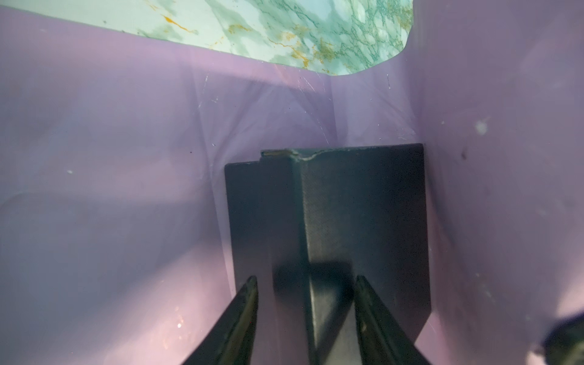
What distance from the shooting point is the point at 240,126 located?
0.458ft

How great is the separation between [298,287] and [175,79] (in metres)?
0.12

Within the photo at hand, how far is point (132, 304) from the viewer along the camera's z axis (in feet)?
0.33

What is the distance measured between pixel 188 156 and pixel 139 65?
0.05m

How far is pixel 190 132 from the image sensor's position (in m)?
0.12

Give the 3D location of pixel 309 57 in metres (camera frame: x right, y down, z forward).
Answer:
(0.007, -0.097, 0.186)

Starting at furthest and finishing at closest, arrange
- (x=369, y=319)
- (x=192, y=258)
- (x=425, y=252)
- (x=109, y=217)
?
(x=425, y=252) → (x=192, y=258) → (x=109, y=217) → (x=369, y=319)

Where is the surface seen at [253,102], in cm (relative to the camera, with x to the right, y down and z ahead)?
(-3.5, -4.6, 14.7)

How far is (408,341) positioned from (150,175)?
12.7cm

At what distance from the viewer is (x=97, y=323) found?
0.301ft

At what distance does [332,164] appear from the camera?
9.3 centimetres

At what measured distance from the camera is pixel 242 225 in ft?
0.38

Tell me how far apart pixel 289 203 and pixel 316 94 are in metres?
0.14

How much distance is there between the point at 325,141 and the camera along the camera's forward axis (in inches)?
7.80

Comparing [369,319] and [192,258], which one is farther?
[192,258]

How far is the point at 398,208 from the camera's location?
5.24 inches

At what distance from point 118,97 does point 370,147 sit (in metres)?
0.13

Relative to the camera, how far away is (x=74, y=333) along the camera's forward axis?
0.09 meters

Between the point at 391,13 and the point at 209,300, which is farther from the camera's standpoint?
the point at 391,13

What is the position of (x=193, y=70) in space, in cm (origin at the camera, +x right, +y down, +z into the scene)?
(-6.4, -5.6, 12.1)

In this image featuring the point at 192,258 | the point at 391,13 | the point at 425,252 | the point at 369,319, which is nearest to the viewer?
the point at 369,319

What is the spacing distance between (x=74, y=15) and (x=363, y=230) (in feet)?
0.53

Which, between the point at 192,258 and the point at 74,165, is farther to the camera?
the point at 192,258
